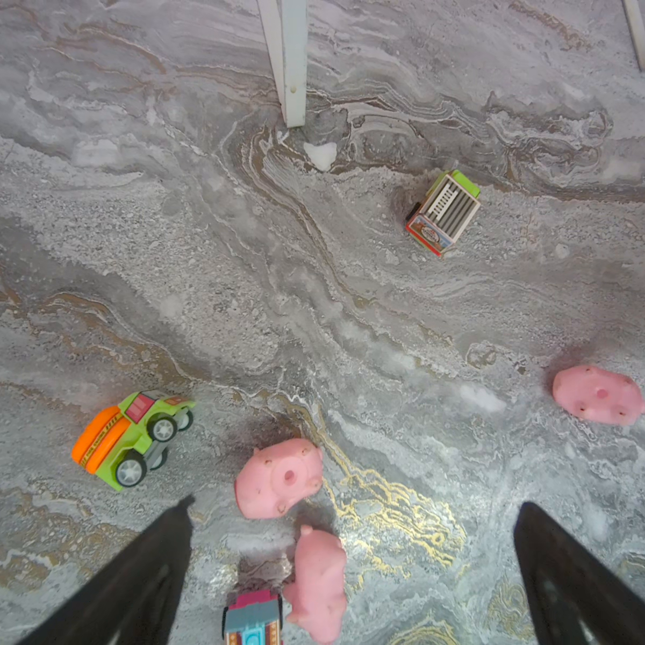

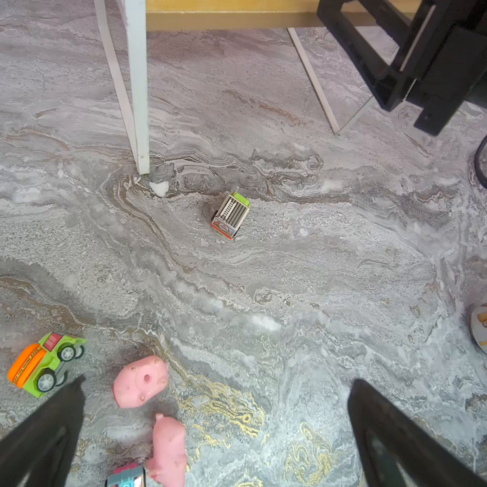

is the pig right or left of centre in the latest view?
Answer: left
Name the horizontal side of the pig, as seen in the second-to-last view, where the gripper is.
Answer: left
